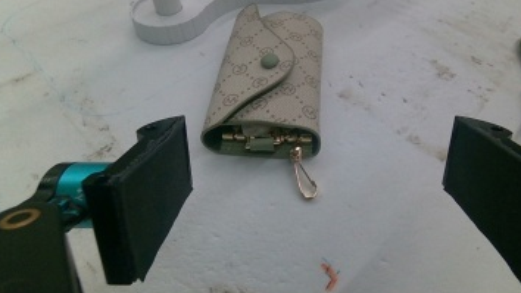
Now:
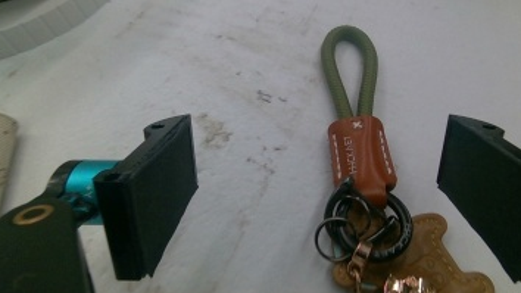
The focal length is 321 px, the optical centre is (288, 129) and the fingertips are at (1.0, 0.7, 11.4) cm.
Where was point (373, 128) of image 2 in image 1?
out of view
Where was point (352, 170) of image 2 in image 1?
out of view
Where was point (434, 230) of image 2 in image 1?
out of view
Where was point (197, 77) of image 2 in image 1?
[427, 40]
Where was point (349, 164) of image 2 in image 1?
out of view
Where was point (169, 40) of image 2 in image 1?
[404, 15]
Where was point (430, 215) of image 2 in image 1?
out of view
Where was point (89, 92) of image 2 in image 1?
[354, 32]
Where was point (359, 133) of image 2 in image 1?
out of view
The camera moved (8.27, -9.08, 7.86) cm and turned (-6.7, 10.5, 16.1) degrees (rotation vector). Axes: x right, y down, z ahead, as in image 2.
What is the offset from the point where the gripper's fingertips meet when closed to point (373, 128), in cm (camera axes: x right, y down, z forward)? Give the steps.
Same point in image 1: out of view, so can't triangulate
Depth by eye ≈ 13.5 cm
Right of the camera = (x - centre x) * depth / focal length = (373 - 288) * 13.5 / 321 = 3.6 cm
Down from the camera = (y - centre y) * depth / focal length = (128 - 129) * 13.5 / 321 = 0.0 cm
From the fingertips = (right, down, depth) - fingertips = (3.6, 0.0, 13.5) - (1.0, 0.7, 11.4) = (2.6, -0.7, 2.1) cm
Would the fingertips close on that exact spot? no
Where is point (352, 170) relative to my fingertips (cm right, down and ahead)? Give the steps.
Same point in image 1: out of view, so can't triangulate
Depth by eye ≈ 12.4 cm
Right of the camera = (x - centre x) * depth / focal length = (352 - 288) * 12.4 / 321 = 2.5 cm
Down from the camera = (y - centre y) * depth / focal length = (170 - 129) * 12.4 / 321 = 1.6 cm
From the fingertips = (right, down, depth) - fingertips = (2.5, 1.6, 12.4) - (1.0, 0.7, 11.4) = (1.5, 0.9, 1.0) cm
Would the fingertips close on that exact spot? maybe
